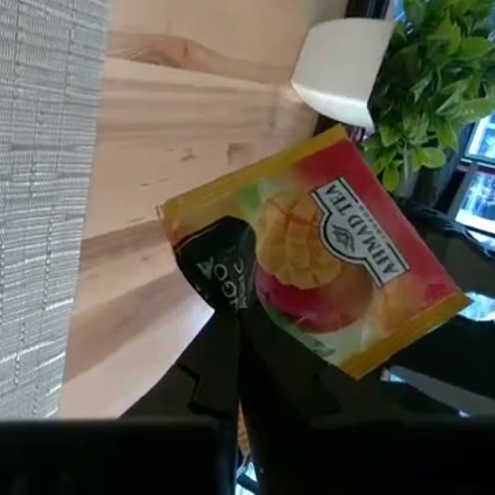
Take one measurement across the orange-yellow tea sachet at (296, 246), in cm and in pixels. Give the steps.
True size ~ 6.3 cm
Opposite edges: (240, 170), (381, 362)
Apparent size = sqrt((381 - 240)**2 + (362 - 170)**2) = 238 px
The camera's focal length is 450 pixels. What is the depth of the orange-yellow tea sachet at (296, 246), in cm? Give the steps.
Distance = focal length * true size / apparent size = 450 * 6.3 / 238 = 11.9 cm
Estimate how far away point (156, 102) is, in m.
0.236
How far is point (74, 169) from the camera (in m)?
0.204
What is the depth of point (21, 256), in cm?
19.5
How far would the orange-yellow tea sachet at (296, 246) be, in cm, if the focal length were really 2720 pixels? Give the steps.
Distance = focal length * true size / apparent size = 2720 * 6.3 / 238 = 72.0 cm
